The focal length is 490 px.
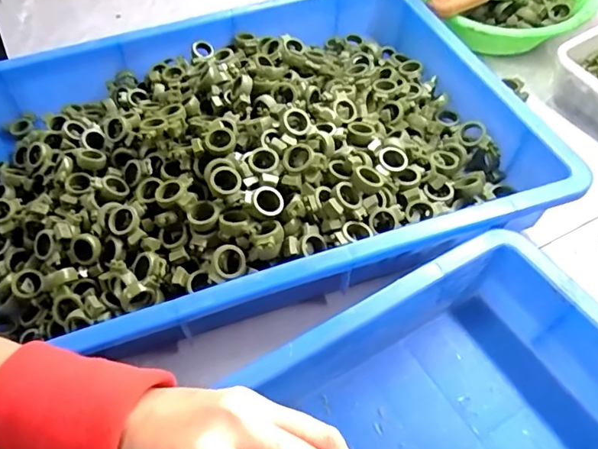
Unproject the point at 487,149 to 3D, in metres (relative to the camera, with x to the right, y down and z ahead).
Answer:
(0.180, -0.074, 0.500)

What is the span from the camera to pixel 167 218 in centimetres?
39.4

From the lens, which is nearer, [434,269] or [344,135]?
[434,269]

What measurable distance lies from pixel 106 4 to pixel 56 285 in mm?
533

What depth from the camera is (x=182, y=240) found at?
40.4 centimetres

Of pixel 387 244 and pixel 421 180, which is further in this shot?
pixel 421 180

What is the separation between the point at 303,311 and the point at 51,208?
9.94 inches

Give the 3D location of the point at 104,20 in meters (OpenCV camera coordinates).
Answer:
(-0.296, -0.310, 0.706)

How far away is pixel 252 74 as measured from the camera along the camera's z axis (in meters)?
0.510

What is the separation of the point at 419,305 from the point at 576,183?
160mm

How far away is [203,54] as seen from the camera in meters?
0.579

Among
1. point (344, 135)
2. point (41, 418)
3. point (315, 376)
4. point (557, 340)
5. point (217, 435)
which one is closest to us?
point (217, 435)

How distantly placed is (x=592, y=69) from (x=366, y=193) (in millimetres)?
354

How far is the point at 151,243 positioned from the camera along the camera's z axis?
1.293 feet

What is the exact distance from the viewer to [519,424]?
1.295ft

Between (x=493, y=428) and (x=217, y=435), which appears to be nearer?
(x=217, y=435)

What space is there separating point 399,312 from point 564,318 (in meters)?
0.118

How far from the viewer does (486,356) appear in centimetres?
42.6

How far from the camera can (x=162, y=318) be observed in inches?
13.87

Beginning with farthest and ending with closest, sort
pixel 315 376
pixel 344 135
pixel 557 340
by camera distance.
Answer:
pixel 344 135 → pixel 557 340 → pixel 315 376

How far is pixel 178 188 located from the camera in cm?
41.2

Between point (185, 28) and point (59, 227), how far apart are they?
287 mm

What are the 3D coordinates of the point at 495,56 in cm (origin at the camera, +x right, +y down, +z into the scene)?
(23.8, -20.7, 63.0)
